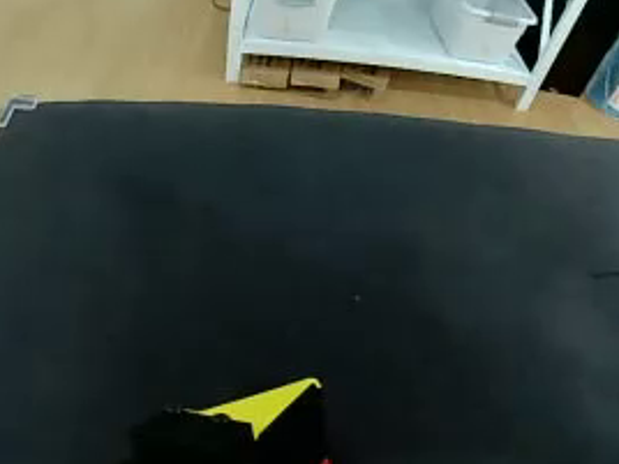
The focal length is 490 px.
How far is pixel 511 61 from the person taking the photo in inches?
64.10

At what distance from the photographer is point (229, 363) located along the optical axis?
11.12 inches

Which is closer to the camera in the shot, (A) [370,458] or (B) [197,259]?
(A) [370,458]

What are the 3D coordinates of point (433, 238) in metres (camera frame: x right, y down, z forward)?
(0.092, 0.005, 0.356)

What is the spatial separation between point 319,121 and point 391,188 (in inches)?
3.65

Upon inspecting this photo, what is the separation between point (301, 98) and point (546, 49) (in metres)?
0.915

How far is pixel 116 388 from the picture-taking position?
0.864 ft

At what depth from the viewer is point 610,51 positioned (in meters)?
1.660

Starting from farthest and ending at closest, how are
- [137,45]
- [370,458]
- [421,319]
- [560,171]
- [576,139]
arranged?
[137,45], [576,139], [560,171], [421,319], [370,458]

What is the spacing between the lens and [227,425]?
86 mm

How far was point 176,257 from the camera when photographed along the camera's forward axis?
0.323m

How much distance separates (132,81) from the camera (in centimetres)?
156.3

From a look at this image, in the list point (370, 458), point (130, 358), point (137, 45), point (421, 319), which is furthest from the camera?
point (137, 45)

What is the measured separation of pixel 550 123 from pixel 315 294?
5.597 ft

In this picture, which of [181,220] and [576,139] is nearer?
[181,220]

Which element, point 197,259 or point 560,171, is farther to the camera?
point 560,171

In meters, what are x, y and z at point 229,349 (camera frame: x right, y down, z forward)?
(-0.052, 0.069, 0.288)

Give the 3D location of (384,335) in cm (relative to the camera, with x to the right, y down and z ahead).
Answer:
(4.6, 6.6, 30.4)

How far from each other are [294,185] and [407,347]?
0.149 metres

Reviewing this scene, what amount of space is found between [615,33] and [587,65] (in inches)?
7.46

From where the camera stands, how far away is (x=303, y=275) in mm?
326

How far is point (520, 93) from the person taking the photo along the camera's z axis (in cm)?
172.7

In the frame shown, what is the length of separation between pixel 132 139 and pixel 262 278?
0.167 meters
